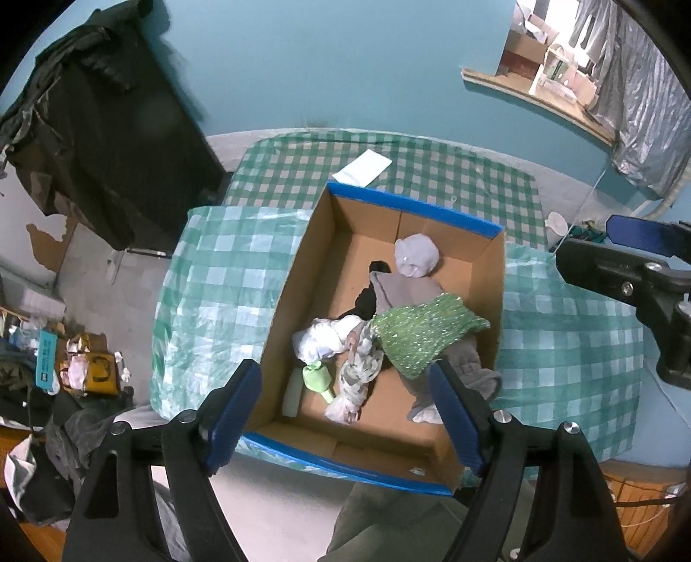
Is pixel (170, 338) at a shallower depth than pixel (425, 108)? Return JSON.

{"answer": true}

Say the depth of pixel (410, 214). (in mm) Return JSON.

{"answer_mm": 313}

Not the pixel distance, the real one: how far is pixel (170, 338) from pixel (340, 395) (mm)? Return JSON.

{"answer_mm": 292}

